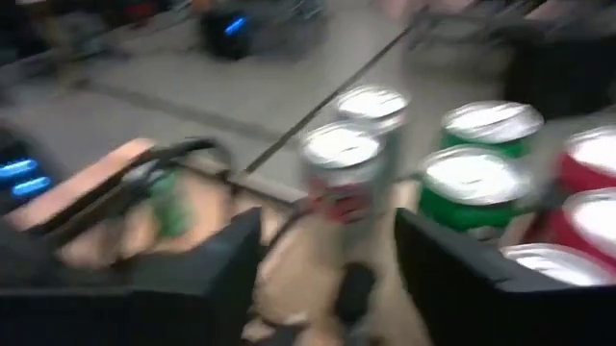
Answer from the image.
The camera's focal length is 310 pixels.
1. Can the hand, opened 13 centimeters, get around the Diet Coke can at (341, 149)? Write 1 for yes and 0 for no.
1
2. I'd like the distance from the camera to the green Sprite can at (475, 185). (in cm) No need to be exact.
19 centimeters, roughly.
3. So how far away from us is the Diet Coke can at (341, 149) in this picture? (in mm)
Looks like 226 millimeters.
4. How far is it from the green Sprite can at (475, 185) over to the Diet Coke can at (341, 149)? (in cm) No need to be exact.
~9 centimeters
